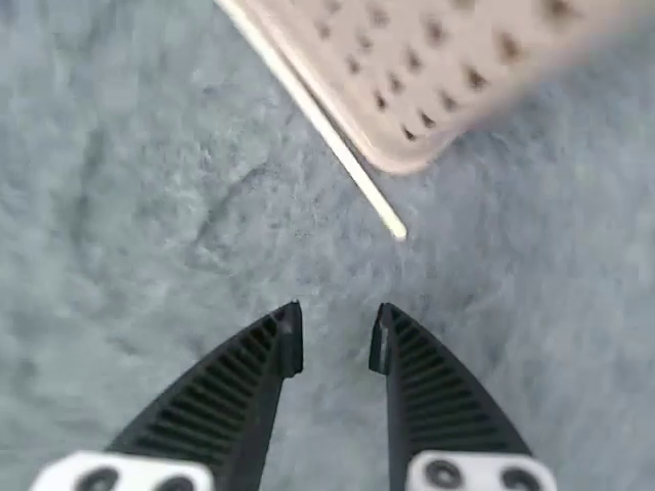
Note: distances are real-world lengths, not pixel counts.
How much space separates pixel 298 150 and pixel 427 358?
115mm

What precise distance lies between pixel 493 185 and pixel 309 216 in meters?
0.088

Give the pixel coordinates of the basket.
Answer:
(430, 61)

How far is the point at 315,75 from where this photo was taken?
19.2 centimetres

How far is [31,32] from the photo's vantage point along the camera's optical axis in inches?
6.94

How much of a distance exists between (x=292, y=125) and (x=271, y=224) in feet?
0.142

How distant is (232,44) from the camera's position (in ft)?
0.633

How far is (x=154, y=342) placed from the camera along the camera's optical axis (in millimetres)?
177

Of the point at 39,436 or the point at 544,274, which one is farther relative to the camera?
the point at 544,274

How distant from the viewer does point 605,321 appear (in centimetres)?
22.3

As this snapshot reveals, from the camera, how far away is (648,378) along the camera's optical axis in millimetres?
226

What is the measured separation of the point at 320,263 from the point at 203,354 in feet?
0.193

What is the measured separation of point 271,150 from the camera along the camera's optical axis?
0.194m

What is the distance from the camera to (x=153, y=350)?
176 millimetres

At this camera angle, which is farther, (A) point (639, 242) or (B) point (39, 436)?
(A) point (639, 242)

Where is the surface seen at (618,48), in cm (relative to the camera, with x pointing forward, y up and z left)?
(23.6, 9.8, -15.0)

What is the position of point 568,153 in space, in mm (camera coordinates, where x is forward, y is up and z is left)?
(225, 42, -118)

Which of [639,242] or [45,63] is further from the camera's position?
[639,242]
